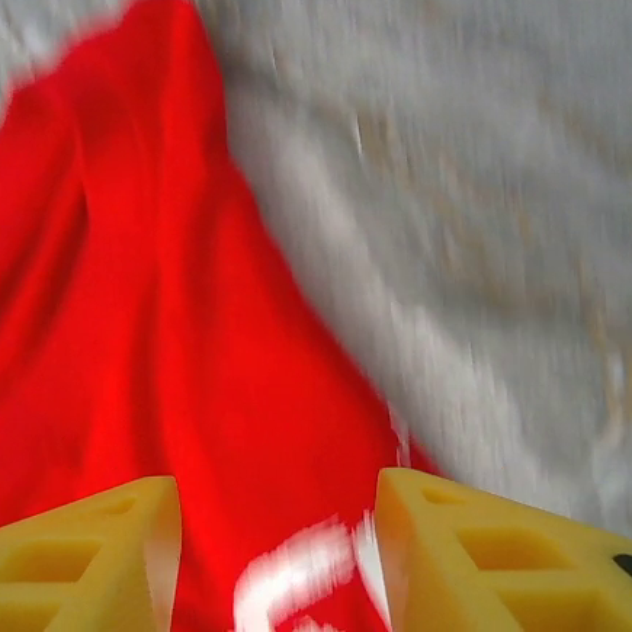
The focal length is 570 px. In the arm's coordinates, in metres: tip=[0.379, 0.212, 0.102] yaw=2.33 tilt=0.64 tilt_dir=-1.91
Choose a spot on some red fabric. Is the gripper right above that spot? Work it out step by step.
Red fabric: pixel (134, 337)
Going straight down, the gripper lands at: (351, 441)
Error right in the picture ≈ -0.069 m
Error up in the picture ≈ 0.029 m
Picture right, in the arm's axes = (cos(yaw), sin(yaw)) = (cos(2.33), sin(2.33)) = (-0.688, 0.725)
Picture up, in the arm's axes = (-sin(yaw), cos(yaw)) = (-0.725, -0.688)
Move = error right · picture right + error up · picture up = -0.069 · (-0.688, 0.725) + 0.029 · (-0.725, -0.688) = (0.026, -0.070) m
Goal = tip + move = (0.379, 0.212) + (0.026, -0.070) = (0.405, 0.142) m
Distance to move = √(0.026² + (-0.070)²) = 0.075 m
Lined up (within 0.02 m)? 0.075 ≥ 0.02, so no
